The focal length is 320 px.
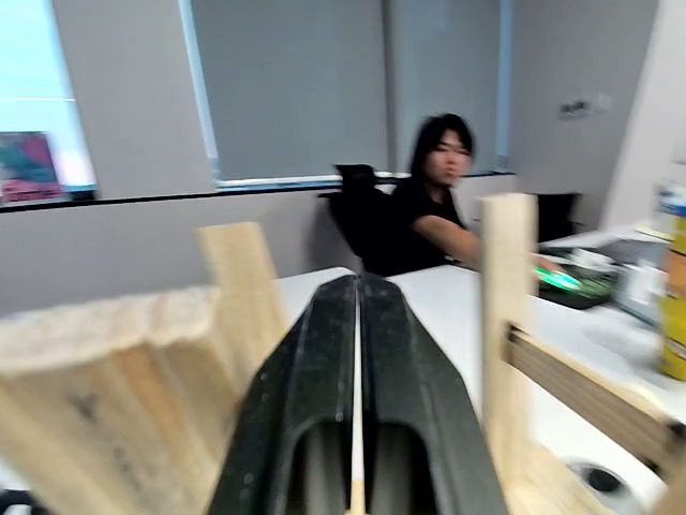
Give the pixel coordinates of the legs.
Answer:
[507, 279]

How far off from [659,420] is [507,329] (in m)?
0.084

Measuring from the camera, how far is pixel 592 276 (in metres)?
0.749

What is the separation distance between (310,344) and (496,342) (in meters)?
0.179

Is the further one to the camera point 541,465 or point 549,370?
point 541,465

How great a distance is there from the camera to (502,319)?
0.661ft

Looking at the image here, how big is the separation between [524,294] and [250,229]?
0.170m

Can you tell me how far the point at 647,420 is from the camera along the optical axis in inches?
5.11

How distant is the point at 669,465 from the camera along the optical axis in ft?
0.395

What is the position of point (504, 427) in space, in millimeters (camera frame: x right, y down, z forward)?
(110, 107, 229)

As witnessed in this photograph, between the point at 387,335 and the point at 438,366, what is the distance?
1.1 centimetres

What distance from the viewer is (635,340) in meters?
0.486

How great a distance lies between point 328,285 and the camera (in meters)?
0.082

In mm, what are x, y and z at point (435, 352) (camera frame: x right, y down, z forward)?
(18, 15, 65)

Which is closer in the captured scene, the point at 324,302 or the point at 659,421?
the point at 324,302

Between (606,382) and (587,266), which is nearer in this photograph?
(606,382)

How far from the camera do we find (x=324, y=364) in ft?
0.198

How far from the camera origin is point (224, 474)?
2.04 inches
